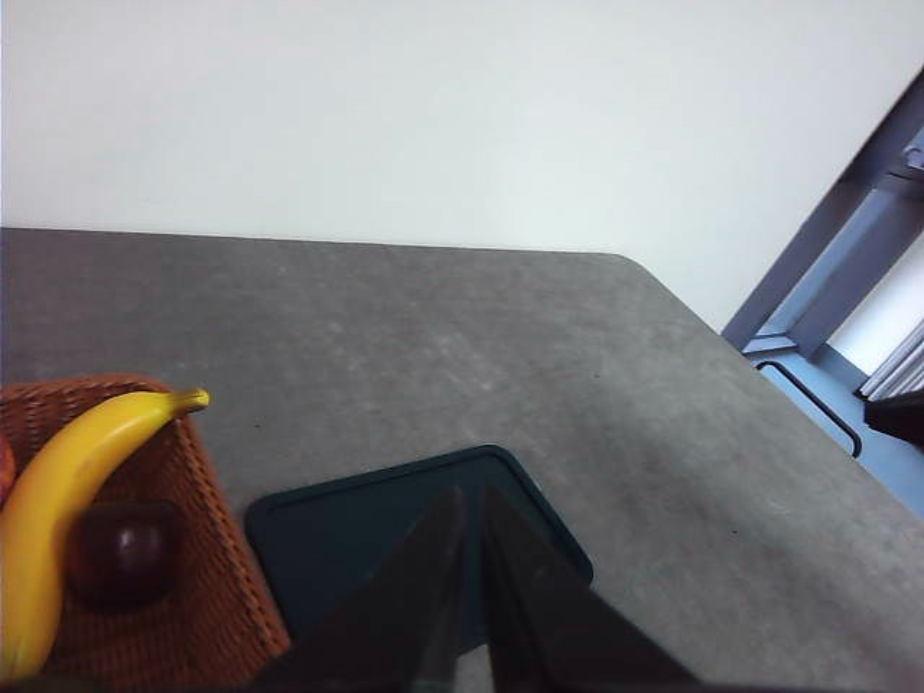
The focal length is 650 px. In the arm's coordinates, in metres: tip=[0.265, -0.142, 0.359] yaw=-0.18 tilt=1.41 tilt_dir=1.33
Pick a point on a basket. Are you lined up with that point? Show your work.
Basket: pixel (218, 579)
Going straight down, the gripper lands: below the image
Offset right in the image ≈ -0.063 m
Offset up in the image ≈ 0.173 m
Image right, in the arm's axes = (cos(yaw), sin(yaw)) = (cos(-0.18), sin(-0.18)) = (0.984, -0.179)
Image up, in the arm's axes = (-sin(yaw), cos(yaw)) = (0.179, 0.984)
Move = offset right × image right + offset up × image up = -0.063 × (0.984, -0.179) + 0.173 × (0.179, 0.984) = (-0.031, 0.182) m
Target = tip + move = (0.265, -0.142) + (-0.031, 0.182) = (0.234, 0.040) m
Distance to move = √((-0.031)² + 0.182²) = 0.185 m
Lined up (within 0.02 m)? 0.185 ≥ 0.02, so no
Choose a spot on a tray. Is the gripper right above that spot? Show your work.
Tray: pixel (334, 536)
Going straight down, the gripper lands: below the image
Offset right in the image ≈ 0.000 m
Offset up in the image ≈ 0.257 m
Image right, in the arm's axes = (cos(yaw), sin(yaw)) = (cos(-0.18), sin(-0.18)) = (0.984, -0.179)
Image up, in the arm's axes = (-sin(yaw), cos(yaw)) = (0.179, 0.984)
Move = offset right × image right + offset up × image up = 0.000 × (0.984, -0.179) + 0.257 × (0.179, 0.984) = (0.046, 0.253) m
Target = tip + move = (0.265, -0.142) + (0.046, 0.253) = (0.311, 0.111) m
Distance to move = √(0.046² + 0.253²) = 0.257 m
Lined up (within 0.02 m)? 0.257 ≥ 0.02, so no
